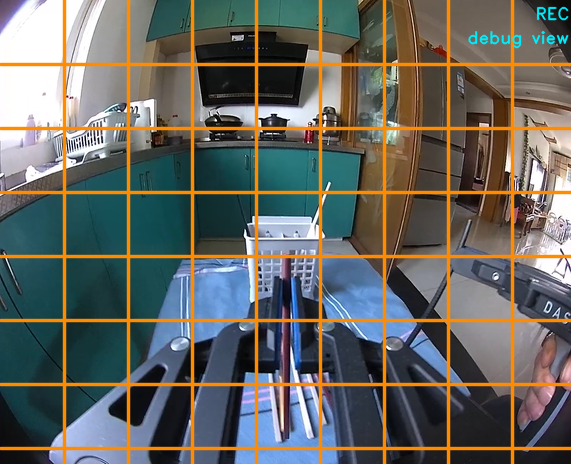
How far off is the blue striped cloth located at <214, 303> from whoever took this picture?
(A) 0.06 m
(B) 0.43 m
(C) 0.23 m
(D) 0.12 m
(B) 0.43 m

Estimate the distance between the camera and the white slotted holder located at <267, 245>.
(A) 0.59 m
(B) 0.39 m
(B) 0.39 m

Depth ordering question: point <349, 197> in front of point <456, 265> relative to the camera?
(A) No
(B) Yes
(A) No

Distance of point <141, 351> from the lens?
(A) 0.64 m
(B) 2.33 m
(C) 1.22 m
(A) 0.64 m

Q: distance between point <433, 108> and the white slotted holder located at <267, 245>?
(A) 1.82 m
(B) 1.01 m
(A) 1.82 m

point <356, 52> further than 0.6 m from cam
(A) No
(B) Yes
(B) Yes

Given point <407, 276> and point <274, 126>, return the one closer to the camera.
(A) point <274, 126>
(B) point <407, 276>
(B) point <407, 276>

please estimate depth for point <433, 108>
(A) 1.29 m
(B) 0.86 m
(A) 1.29 m

